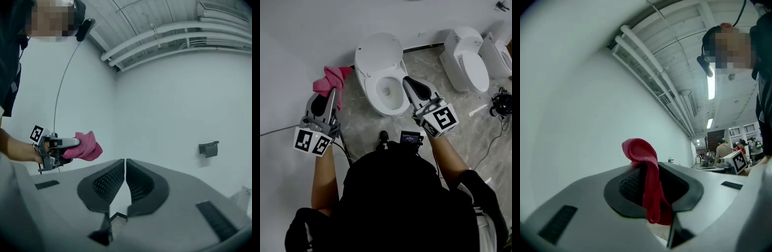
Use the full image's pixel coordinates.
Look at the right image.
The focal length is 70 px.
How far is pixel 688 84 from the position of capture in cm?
138.5

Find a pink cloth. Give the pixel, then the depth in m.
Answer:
[652, 180], 0.096 m

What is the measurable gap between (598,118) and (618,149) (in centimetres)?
36.9

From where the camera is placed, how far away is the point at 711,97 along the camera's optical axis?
4.261ft

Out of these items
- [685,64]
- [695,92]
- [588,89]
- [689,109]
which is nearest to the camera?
[588,89]

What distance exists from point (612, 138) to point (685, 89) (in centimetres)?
179.5

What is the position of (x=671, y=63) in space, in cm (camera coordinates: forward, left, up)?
(108.1, -44.5, 116.3)

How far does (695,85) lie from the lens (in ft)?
4.391

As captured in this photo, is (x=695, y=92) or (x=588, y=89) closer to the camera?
(x=588, y=89)

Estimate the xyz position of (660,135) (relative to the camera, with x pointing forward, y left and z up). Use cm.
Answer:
(142.6, -28.3, -19.0)

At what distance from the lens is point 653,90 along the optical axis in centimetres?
143.3

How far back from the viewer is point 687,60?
3.070 ft

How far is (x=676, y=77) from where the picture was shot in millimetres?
1316

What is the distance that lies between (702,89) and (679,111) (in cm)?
83.1

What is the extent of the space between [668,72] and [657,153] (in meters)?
1.589

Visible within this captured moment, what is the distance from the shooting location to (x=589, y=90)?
1.932 feet

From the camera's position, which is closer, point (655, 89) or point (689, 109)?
point (655, 89)

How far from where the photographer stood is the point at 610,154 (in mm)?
693
